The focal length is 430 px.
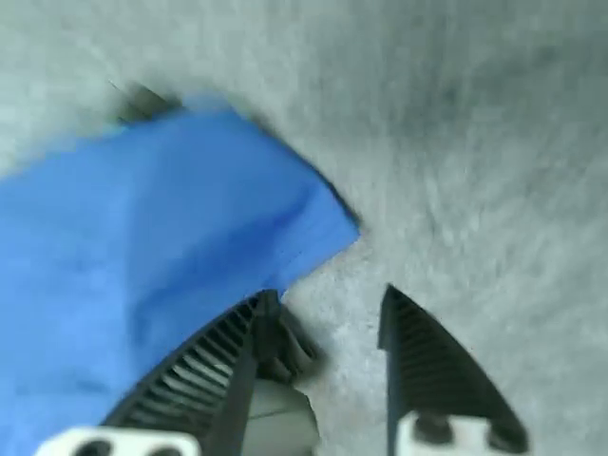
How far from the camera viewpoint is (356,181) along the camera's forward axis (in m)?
0.19

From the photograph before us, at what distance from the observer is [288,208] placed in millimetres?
200

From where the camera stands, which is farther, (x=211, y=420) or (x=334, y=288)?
(x=334, y=288)

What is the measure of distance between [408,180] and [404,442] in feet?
0.43

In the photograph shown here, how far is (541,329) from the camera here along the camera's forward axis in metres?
0.19

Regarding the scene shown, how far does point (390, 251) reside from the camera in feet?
0.65

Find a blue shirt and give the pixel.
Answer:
(142, 247)

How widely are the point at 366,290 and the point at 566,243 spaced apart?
0.09 meters

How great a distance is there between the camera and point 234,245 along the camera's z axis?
205mm

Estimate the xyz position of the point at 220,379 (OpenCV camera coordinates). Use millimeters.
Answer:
(-18, 32, 92)

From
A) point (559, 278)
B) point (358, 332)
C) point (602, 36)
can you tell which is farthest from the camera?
point (358, 332)

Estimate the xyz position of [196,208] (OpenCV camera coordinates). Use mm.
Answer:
(-50, -9, 199)

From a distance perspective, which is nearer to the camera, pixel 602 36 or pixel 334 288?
pixel 602 36

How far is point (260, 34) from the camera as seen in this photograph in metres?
0.19

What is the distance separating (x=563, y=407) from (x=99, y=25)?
283 mm

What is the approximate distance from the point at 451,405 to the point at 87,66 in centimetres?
22.0

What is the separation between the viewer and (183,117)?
0.650 feet

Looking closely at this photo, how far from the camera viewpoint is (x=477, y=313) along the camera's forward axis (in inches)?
7.67
